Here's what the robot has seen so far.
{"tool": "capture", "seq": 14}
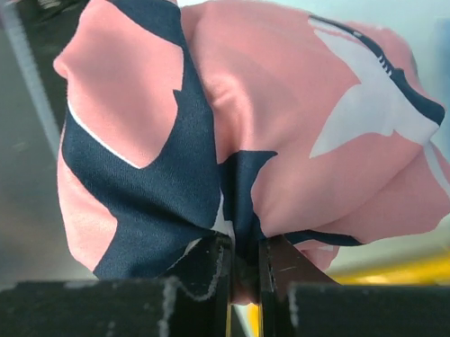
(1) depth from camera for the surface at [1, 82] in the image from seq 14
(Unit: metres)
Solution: The camera is 0.52 m from the surface at [1, 82] in the image from seq 14.
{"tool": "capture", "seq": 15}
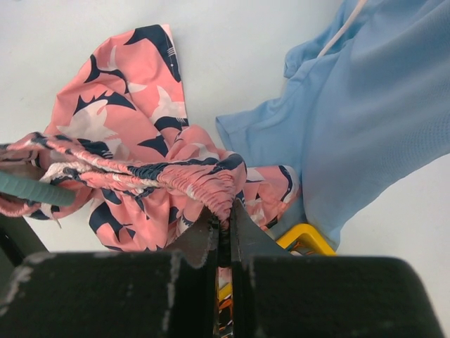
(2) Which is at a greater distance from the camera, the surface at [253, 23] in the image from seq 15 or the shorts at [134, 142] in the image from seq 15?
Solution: The surface at [253, 23] in the image from seq 15, I'd say.
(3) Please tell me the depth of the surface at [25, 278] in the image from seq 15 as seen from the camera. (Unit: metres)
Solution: The camera is 0.03 m from the surface at [25, 278] in the image from seq 15.
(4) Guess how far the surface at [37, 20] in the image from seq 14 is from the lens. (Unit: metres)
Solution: It's about 0.48 m away.
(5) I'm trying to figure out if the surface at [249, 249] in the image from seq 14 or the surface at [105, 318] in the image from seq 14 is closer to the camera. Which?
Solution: The closer one is the surface at [105, 318] in the image from seq 14.
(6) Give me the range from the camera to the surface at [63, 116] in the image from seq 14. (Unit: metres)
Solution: About 0.48 m from the camera.
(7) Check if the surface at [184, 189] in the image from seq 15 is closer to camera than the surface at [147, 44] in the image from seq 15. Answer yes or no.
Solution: Yes
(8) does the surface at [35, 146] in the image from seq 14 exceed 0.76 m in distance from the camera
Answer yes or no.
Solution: No
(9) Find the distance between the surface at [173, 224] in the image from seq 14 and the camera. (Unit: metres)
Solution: Maybe 0.10 m.
